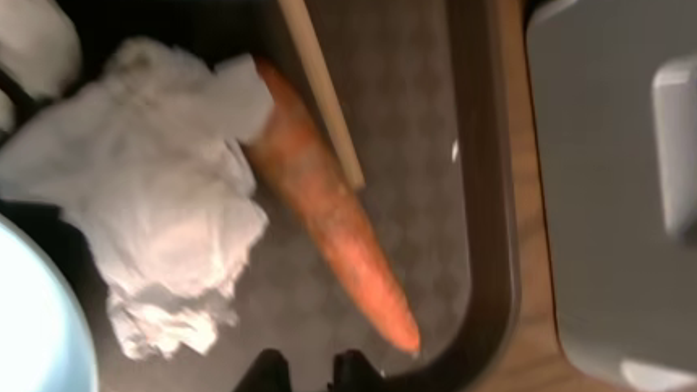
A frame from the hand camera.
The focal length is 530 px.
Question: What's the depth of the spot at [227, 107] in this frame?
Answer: Around 13.1 cm.

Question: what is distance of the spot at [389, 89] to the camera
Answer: Around 21.7 cm.

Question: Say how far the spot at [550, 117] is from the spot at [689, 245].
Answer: Around 7.6 cm.

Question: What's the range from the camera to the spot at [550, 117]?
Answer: Around 23.8 cm.

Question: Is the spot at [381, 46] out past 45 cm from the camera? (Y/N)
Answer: N.

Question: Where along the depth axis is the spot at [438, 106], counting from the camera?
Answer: Around 22.5 cm.

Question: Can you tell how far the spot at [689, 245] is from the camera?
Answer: Around 19.2 cm.

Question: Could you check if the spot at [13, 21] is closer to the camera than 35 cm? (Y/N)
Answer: Y.

